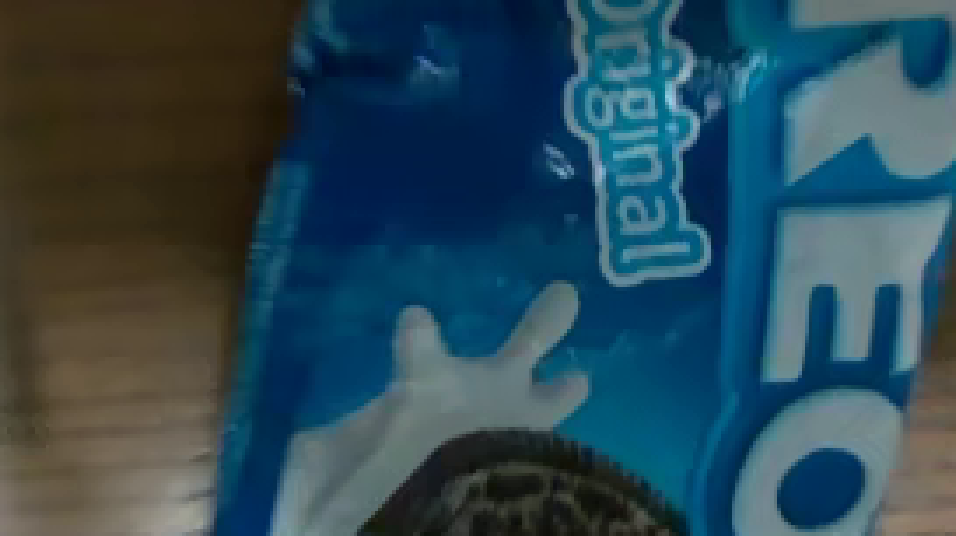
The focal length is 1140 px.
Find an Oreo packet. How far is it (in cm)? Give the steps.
Pixel: (649, 33)
Edge pixels: (293, 137), (941, 269)
Size in pixels = √((941 - 293)² + (269 - 137)²) = 661 px
Physical size ≈ 5.0 cm
Distance = focal length × physical size / size in pixels = 1140 × 5.0 / 661 = 8.6 cm
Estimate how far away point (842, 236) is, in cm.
8.3
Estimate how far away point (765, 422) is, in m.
0.09
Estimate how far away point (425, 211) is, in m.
0.09
